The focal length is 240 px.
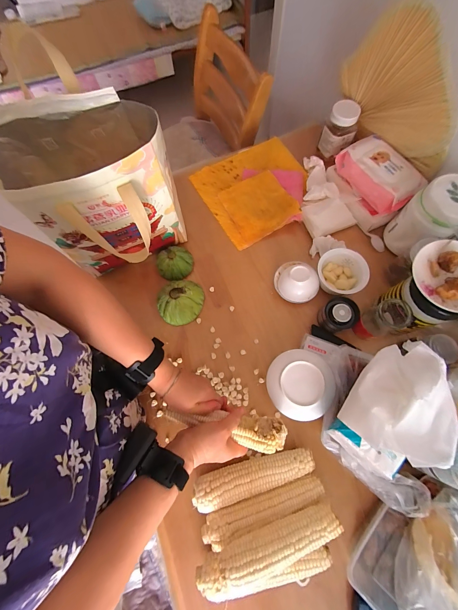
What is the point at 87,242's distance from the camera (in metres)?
0.474

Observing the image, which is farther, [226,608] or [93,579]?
[226,608]

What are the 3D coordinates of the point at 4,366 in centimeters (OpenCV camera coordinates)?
(-17.1, 4.7, 18.6)

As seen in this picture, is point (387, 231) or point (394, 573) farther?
point (387, 231)

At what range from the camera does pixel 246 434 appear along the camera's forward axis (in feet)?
1.254

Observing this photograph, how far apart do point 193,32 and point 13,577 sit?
2498 millimetres

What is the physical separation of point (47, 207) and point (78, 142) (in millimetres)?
190

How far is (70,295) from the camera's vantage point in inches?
11.07

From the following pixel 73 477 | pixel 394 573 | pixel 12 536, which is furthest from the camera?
pixel 394 573

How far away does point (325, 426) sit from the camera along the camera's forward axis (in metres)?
0.429

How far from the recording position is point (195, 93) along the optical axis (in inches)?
40.56

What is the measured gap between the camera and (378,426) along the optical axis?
0.319 m

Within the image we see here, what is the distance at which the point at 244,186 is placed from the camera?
2.087 ft

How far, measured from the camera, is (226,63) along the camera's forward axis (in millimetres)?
893

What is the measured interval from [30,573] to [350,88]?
2.919 ft

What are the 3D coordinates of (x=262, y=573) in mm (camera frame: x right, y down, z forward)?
(47, 376, 341)

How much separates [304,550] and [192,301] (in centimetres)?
45.4

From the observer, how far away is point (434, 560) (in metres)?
0.339

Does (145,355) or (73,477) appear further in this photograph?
(145,355)

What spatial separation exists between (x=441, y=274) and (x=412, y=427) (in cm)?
24.3

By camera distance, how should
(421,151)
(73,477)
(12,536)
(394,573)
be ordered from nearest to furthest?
1. (12,536)
2. (73,477)
3. (394,573)
4. (421,151)

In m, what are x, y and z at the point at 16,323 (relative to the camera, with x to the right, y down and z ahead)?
(-0.177, 0.015, 0.203)

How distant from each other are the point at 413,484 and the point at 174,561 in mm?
418
